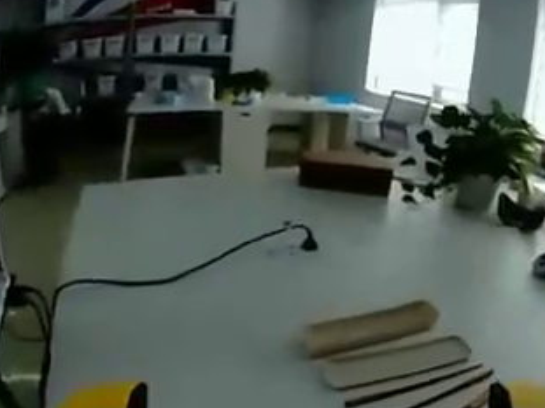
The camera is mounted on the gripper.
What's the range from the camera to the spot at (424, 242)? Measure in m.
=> Maybe 0.859 meters.
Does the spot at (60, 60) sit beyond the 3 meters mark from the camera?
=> Yep.
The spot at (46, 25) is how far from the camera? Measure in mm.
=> Its depth is about 4671 millimeters.
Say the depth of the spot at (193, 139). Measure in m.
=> Around 5.013 meters.
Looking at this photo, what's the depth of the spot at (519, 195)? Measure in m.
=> 1.067 meters, roughly.
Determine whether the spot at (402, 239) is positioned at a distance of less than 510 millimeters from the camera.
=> Nope.
